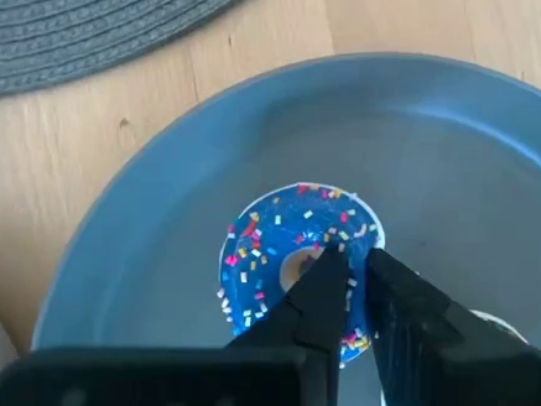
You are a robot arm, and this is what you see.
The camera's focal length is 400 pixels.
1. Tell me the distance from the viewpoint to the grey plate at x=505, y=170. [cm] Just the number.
12.0
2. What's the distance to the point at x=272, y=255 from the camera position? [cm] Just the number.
10.1
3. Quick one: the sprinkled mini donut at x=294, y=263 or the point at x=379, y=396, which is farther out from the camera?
point at x=379, y=396
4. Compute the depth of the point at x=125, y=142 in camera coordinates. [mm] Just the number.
137
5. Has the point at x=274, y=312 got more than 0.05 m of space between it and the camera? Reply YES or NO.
YES
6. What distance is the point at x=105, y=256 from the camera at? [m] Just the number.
0.117
